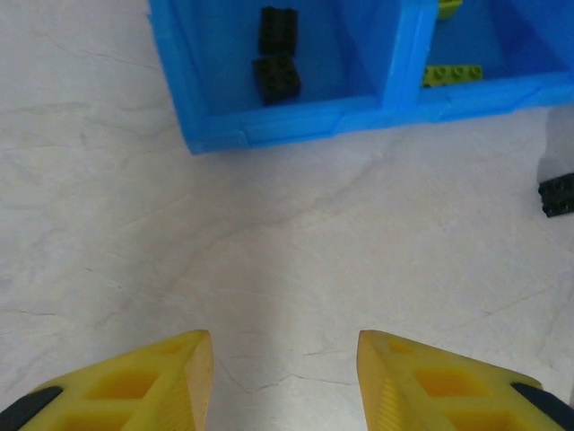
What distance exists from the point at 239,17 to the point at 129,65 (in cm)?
10.6

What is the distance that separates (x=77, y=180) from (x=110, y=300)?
101 millimetres

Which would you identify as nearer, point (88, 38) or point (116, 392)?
point (116, 392)

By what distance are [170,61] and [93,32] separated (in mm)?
169

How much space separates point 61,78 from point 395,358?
13.49 inches

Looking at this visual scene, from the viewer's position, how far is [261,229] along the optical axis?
285mm

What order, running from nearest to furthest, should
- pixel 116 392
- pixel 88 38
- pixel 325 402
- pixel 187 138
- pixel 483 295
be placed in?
pixel 116 392, pixel 187 138, pixel 325 402, pixel 483 295, pixel 88 38

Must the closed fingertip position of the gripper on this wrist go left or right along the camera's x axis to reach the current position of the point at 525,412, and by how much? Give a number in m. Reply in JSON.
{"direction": "right", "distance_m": 0.037}

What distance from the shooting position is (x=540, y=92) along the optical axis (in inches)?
10.39

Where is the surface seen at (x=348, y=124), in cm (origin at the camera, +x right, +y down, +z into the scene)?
(5.0, -6.9, 26.2)

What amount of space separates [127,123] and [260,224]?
5.53 inches

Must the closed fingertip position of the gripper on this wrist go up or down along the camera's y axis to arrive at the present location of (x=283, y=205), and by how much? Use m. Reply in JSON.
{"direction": "up", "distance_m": 0.045}

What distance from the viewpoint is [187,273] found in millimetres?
275

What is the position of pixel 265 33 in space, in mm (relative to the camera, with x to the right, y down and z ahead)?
(-13, -152, 292)

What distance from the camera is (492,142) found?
0.312m

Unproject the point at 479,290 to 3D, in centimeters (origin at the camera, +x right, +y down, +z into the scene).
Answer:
(16.2, 6.0, 28.6)

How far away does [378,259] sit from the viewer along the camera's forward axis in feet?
0.938

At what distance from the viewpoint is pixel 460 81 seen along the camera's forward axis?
1.002ft

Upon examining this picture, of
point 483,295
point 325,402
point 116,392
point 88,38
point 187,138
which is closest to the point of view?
point 116,392

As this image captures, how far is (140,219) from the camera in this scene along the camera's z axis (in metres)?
0.280

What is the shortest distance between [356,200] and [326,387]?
148mm

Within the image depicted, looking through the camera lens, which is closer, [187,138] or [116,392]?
[116,392]

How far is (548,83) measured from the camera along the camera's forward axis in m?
0.262

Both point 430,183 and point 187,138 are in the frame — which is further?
point 430,183

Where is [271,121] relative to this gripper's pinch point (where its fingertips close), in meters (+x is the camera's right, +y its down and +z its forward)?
(-0.008, -0.101, 0.151)

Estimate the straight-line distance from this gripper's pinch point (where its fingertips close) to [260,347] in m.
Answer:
0.187

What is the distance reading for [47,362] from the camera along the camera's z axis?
10.10 inches
